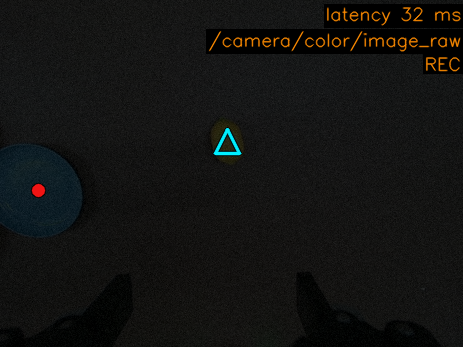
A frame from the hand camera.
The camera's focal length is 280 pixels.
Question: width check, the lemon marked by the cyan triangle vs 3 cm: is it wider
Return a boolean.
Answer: true

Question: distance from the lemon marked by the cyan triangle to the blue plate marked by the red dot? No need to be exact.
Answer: ~41 cm

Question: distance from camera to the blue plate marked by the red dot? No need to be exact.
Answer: ~58 cm

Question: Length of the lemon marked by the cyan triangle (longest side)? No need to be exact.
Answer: ~9 cm

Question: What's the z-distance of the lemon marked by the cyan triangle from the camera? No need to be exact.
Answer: ~52 cm

